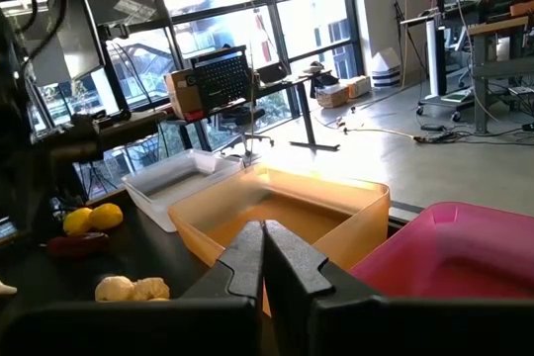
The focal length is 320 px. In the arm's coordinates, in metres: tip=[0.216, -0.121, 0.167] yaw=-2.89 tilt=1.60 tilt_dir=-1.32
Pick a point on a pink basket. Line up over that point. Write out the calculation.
Pink basket: pixel (466, 252)
Spot straight below the gripper: below the image
Gap right in the image ≈ 0.166 m
Gap up in the image ≈ 0.158 m
Image right, in the arm's axes = (cos(yaw), sin(yaw)) = (cos(-2.89), sin(-2.89)) = (-0.969, -0.249)
Image up, in the arm's axes = (-sin(yaw), cos(yaw)) = (0.249, -0.969)
Move = gap right × image right + gap up × image up = 0.166 × (-0.969, -0.249) + 0.158 × (0.249, -0.969) = (-0.122, -0.194) m
New position = tip + move = (0.216, -0.121) + (-0.122, -0.194) = (0.094, -0.315) m
Distance to move = √((-0.122)² + (-0.194)²) = 0.229 m
Lined up before the move (within 0.02 m)? 0.229 ≥ 0.02, so no
